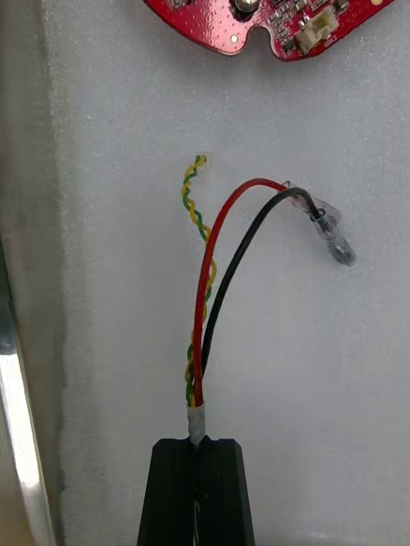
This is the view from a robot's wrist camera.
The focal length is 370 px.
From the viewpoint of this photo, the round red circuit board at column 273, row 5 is 4 in away.
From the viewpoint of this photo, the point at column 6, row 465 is 7 in away.
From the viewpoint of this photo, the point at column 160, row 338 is 6 in away.
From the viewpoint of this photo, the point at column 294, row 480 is 6 in away.
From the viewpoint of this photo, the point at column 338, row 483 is 6 in away.
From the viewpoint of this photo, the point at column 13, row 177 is 5 in away.
